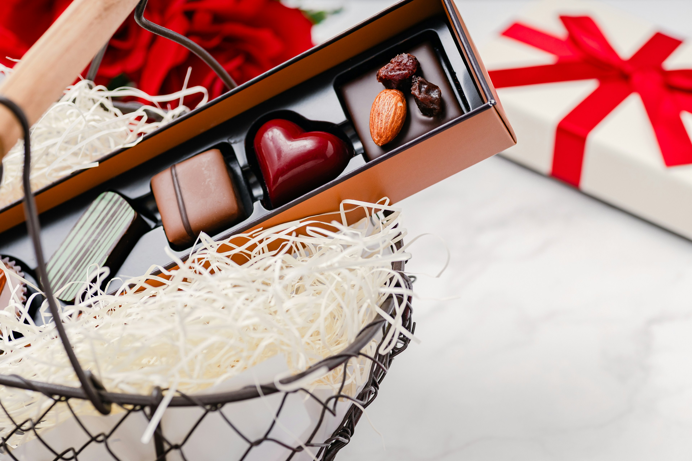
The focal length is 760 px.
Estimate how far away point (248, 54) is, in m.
0.33
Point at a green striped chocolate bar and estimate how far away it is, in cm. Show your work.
Location: (95, 243)
Endpoints: (54, 290), (130, 206)
Size in the image = √((130 − 54)² + (290 − 206)²) = 113 px
Physical size ≈ 4.2 cm
Depth = focal length × physical size ÷ size in the image = 760 × 4.2 ÷ 113 = 28.2 cm
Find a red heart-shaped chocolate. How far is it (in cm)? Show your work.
Location: (297, 159)
Endpoints: (257, 158), (348, 159)
Size in the image = √((348 − 257)² + (159 − 158)²) = 91 px
Physical size ≈ 3.2 cm
Depth = focal length × physical size ÷ size in the image = 760 × 3.2 ÷ 91 = 26.7 cm
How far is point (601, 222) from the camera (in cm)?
33.7
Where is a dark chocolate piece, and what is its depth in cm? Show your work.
Location: (415, 119)
Endpoints: (353, 122), (450, 83)
Size in the image = √((450 − 353)² + (122 − 83)²) = 105 px
Physical size ≈ 3.7 cm
Depth = focal length × physical size ÷ size in the image = 760 × 3.7 ÷ 105 = 26.8 cm
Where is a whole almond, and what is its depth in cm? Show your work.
Location: (387, 116)
Endpoints: (379, 145), (394, 90)
Size in the image = √((394 − 379)² + (145 − 90)²) = 57 px
Physical size ≈ 2.0 cm
Depth = focal length × physical size ÷ size in the image = 760 × 2.0 ÷ 57 = 26.7 cm
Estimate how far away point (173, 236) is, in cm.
27.5
